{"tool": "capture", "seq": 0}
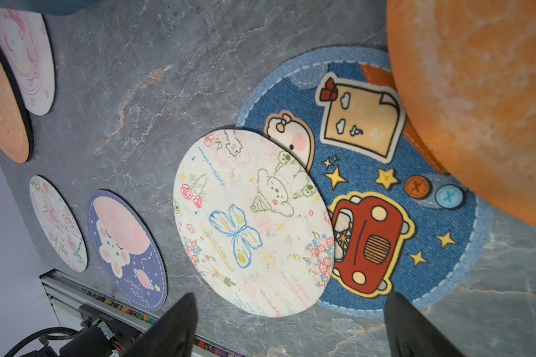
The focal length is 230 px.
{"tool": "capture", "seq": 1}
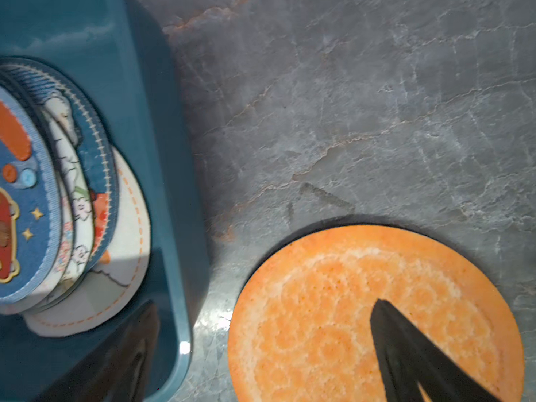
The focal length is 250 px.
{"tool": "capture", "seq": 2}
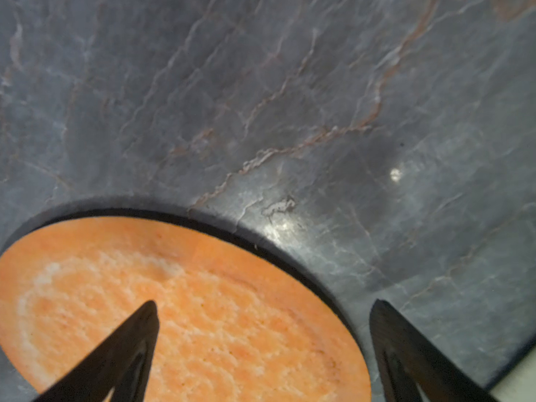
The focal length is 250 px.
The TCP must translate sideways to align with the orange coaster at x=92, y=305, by 83 mm left.
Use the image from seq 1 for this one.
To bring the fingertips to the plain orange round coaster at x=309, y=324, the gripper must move 36 mm right, 90 mm down and 60 mm forward.
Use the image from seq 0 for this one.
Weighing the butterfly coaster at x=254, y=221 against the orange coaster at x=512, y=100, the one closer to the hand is the butterfly coaster.
